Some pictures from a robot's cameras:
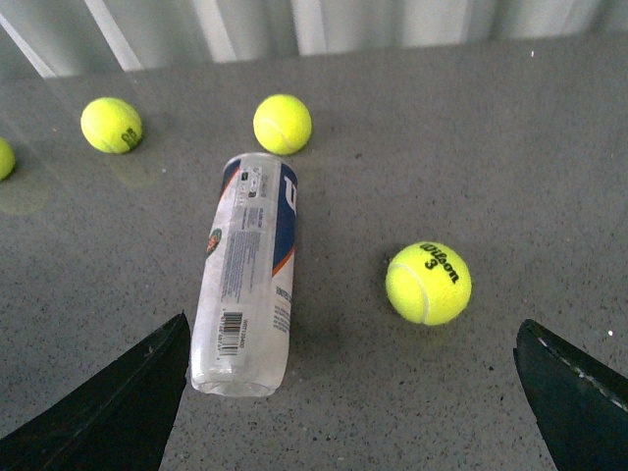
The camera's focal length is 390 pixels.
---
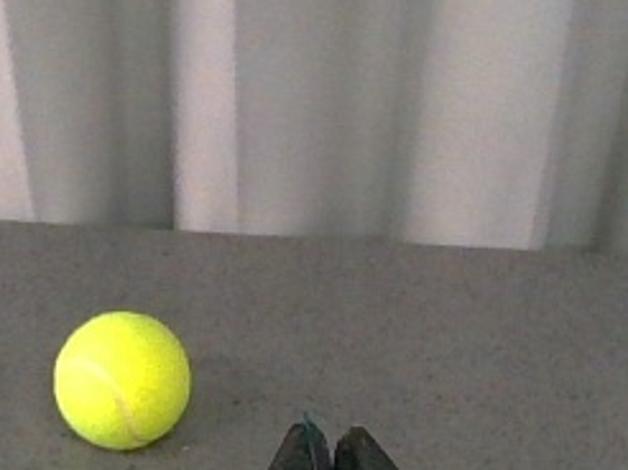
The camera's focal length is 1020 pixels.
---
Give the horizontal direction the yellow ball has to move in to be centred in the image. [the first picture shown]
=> left
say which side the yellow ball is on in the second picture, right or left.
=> left
